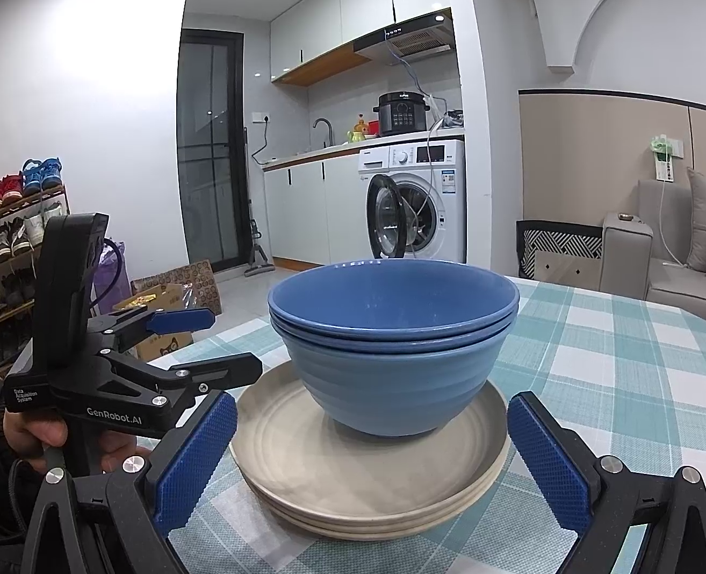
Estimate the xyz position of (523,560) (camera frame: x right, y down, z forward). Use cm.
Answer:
(9.1, 14.9, 11.5)

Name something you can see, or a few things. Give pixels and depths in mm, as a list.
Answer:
- nested blue bowls [392, 345]: 146 mm

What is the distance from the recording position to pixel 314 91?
2.67m

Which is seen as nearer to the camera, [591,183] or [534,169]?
[591,183]

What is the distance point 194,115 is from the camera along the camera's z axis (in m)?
2.13

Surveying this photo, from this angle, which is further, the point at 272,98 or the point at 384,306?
the point at 272,98

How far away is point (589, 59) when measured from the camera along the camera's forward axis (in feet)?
3.74

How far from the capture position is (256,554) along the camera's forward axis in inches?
5.45

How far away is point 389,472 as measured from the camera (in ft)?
0.60

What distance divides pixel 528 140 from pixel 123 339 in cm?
200.1

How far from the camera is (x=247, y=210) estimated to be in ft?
8.48

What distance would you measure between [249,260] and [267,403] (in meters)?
2.59

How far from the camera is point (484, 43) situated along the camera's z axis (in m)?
1.14

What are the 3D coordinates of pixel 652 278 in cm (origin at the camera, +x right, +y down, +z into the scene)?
(103.6, -4.5, 79.1)

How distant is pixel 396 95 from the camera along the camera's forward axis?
156.5 cm

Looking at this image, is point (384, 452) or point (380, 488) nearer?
point (380, 488)

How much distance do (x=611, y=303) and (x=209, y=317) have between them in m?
0.59

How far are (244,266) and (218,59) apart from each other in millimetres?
1828
